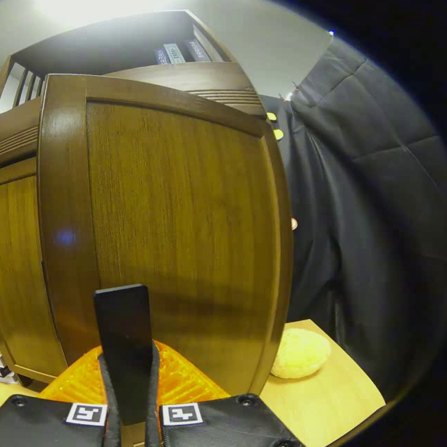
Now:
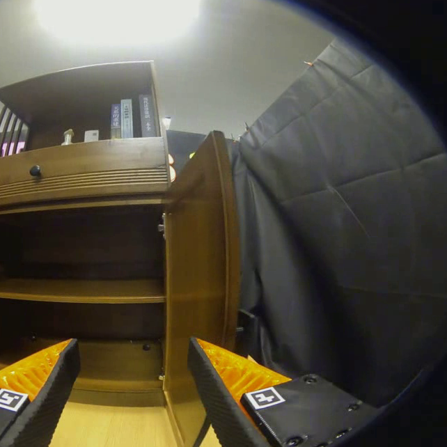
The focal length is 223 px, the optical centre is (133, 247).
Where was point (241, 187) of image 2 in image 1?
[303, 146]
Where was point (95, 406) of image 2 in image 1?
hidden
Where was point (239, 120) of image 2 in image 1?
[285, 78]
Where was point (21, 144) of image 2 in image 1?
hidden
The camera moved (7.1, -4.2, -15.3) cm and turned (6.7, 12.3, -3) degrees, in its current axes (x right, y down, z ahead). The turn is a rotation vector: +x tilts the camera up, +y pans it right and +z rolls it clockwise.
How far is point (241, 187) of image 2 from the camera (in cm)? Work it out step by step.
Same point in image 1: (303, 146)
Lens distortion: too large to triangulate
Estimated depth ≈ 121.5 cm
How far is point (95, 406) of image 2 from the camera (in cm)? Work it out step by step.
Same point in image 1: hidden, so can't triangulate
Estimated depth ≈ 49.0 cm
